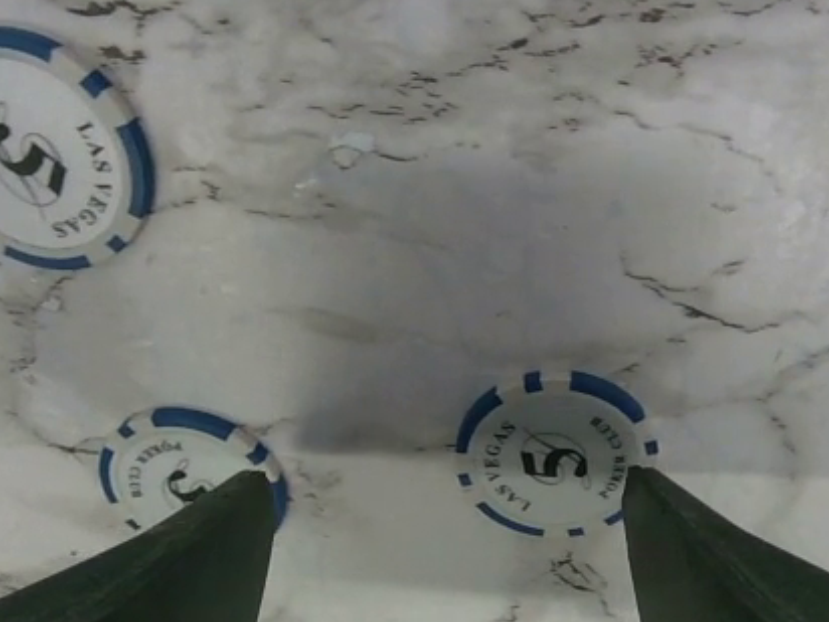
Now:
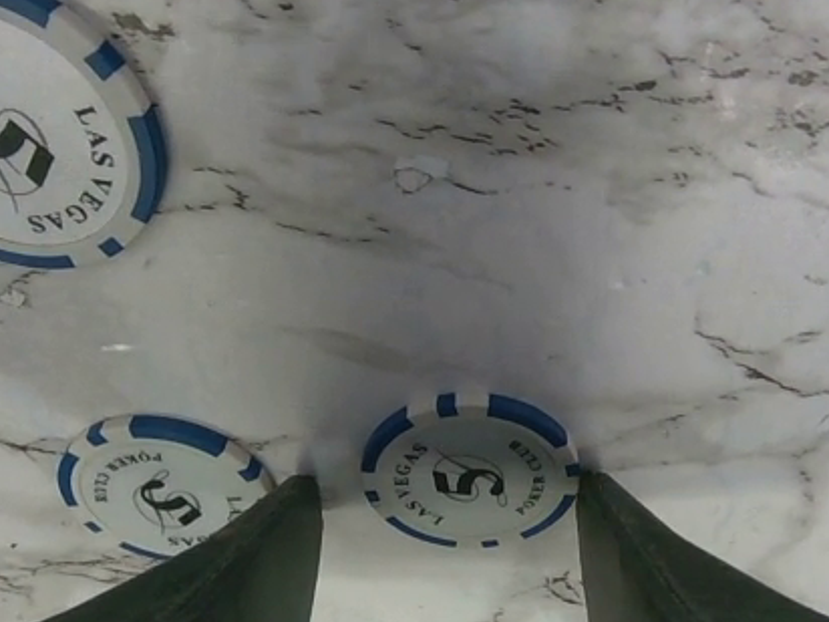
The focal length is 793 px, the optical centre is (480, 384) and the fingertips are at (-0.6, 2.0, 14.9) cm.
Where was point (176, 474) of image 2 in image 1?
[194, 462]
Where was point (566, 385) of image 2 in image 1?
[520, 342]
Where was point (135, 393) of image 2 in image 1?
[154, 386]
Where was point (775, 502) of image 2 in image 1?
[757, 455]
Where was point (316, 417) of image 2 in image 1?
[309, 397]
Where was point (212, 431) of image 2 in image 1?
[221, 419]
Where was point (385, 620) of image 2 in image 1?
[409, 621]
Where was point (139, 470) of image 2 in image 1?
[164, 460]
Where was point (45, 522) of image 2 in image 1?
[96, 525]
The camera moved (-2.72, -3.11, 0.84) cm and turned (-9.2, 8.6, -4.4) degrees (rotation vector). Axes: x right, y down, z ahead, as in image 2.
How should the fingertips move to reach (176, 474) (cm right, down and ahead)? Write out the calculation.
Match in image 1: (194, 462)
Lens distortion: small
Without the rotation = (194, 462) rotated by (9.2, -8.6, 4.4) degrees = (50, 307)
Parallax in y = 307 - 474 = -167 px
Pixels from centre = 307 - 384 = -77 px
Depth = (focal length × move down - pixels from centre × move ahead) / parallax = (793 × (-3.11) - (-77) × 0.84) / (-167) = (-2466.23 - (-64.68)) / (-167) = -2401.55 / (-167) = 14.4 cm
Right of the camera = (x - centre x) × depth / focal length = (176 - 480) × 14.4 / 793 = -5.5 cm
Down from the camera = (y - centre y) × depth / focal length = (474 - 384) × 14.4 / 793 = 1.6 cm
Offset = (right, down, depth) - fingertips = (-5.5, 1.6, 14.4) - (-0.6, 2.0, 14.9) = (-4.9, -0.4, -0.5) cm
Between the fingers? maybe
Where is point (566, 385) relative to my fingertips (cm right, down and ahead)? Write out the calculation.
Match in image 1: (520, 342)
Lens distortion: small
Without the rotation = (520, 342) rotated by (9.2, -8.6, 4.4) degrees = (408, 210)
Parallax in y = 210 - 385 = -175 px
Pixels from centre = 210 - 384 = -174 px
Depth = (focal length × move down - pixels from centre × move ahead) / parallax = (793 × (-3.11) - (-174) × 0.84) / (-175) = (-2466.23 - (-146.16)) / (-175) = -2320.07 / (-175) = 13.3 cm
Right of the camera = (x - centre x) × depth / focal length = (566 - 480) × 13.3 / 793 = 1.4 cm
Down from the camera = (y - centre y) × depth / focal length = (385 - 384) × 13.3 / 793 = 0.0 cm
Offset = (right, down, depth) - fingertips = (1.4, 0.0, 13.3) - (-0.6, 2.0, 14.9) = (2.0, -2.0, -1.6) cm
Between the fingers? no
